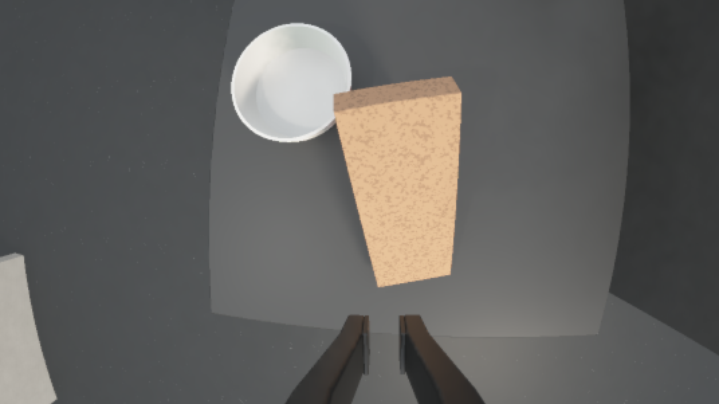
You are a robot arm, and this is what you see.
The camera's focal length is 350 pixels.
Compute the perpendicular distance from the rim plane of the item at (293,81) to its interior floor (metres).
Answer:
Roughly 0.05 m
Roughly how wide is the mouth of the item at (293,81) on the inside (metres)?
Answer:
Roughly 0.12 m
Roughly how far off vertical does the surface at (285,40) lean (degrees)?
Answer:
Roughly 8°
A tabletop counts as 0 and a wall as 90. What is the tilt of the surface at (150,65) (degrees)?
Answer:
Roughly 0°
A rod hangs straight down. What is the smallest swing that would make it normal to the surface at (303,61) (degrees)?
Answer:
Roughly 0°
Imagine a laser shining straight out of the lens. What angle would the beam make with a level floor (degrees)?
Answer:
Roughly 84°
